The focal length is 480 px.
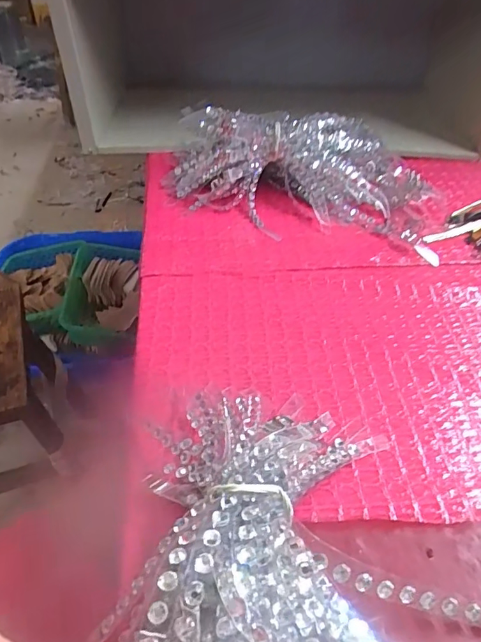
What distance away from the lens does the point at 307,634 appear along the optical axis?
214mm

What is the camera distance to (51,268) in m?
1.525

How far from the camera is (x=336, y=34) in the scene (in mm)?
834

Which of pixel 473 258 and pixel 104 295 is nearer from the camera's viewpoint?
pixel 473 258

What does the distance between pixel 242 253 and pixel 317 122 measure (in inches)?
6.98

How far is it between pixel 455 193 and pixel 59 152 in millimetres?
2482

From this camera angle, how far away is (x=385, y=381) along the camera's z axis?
37.9 cm

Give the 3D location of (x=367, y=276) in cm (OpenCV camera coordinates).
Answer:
(12.8, -4.5, 48.0)

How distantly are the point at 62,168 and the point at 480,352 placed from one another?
2.572 meters

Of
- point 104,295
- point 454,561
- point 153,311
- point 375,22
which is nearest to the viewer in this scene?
point 454,561

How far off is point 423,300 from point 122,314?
3.263 ft

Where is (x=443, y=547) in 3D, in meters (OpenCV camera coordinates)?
(0.113, 0.127, 0.267)

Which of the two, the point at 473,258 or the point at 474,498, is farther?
the point at 473,258

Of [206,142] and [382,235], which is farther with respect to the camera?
[206,142]

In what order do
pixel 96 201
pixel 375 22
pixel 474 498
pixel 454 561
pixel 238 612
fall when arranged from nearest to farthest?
pixel 238 612
pixel 454 561
pixel 474 498
pixel 375 22
pixel 96 201

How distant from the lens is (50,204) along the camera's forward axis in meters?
2.290

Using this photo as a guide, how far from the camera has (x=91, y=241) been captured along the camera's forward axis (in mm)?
1562

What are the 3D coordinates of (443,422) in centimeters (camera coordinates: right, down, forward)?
(15.0, 7.5, 35.4)

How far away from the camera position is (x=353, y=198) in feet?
1.894

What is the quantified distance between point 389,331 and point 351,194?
8.59 inches

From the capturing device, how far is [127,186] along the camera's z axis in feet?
7.422

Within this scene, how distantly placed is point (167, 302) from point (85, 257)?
1136 mm

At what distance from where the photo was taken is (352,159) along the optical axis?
0.565 m
